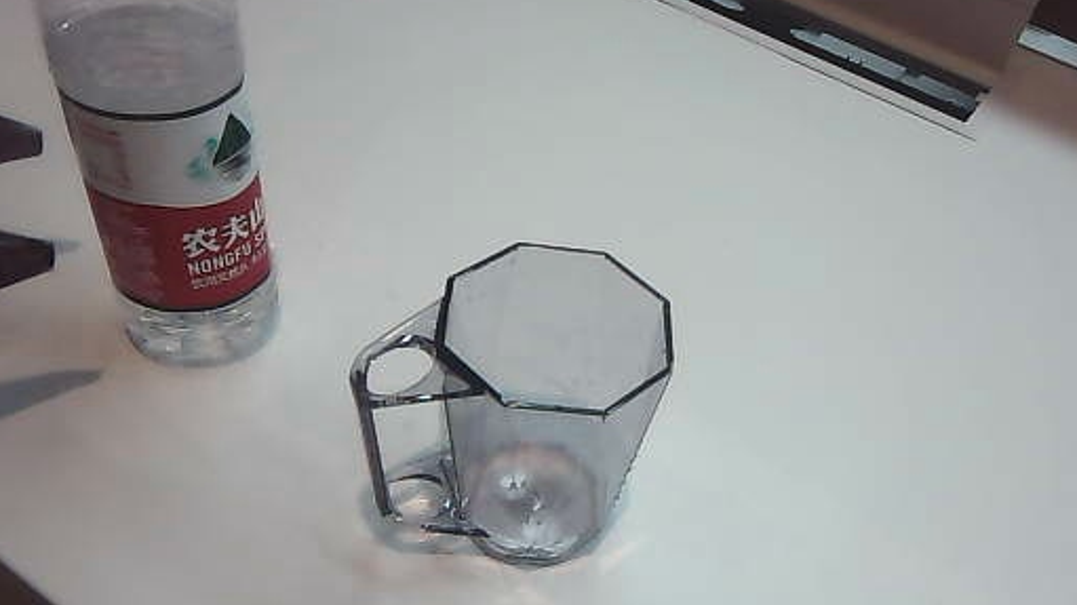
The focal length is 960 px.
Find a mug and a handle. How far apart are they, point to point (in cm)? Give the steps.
Mug: pixel (542, 340), depth: about 35.6 cm
Handle: pixel (441, 384), depth: about 29.8 cm
Difference across the image: about 3.2 cm
Depth difference = 35.6 - 29.8 = 5.8 cm
Total distance = sqrt(difference across the image^2 + depth difference^2) = sqrt(3.2^2 + 5.8^2) = 6.6 cm
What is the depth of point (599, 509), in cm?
35.6
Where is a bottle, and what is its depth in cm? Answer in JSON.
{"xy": [135, 9], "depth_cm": 30.1}
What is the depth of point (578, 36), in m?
0.658
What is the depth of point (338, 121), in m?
0.550
